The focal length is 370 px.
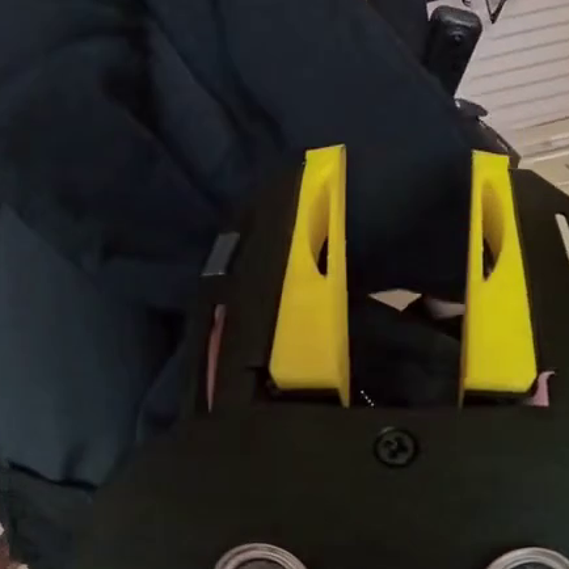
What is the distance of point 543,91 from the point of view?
2.190 m

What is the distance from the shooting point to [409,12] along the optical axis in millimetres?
737

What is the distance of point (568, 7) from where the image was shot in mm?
1690

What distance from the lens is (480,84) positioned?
7.889ft

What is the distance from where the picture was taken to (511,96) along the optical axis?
234.2 cm

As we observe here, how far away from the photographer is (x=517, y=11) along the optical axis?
6.266 feet
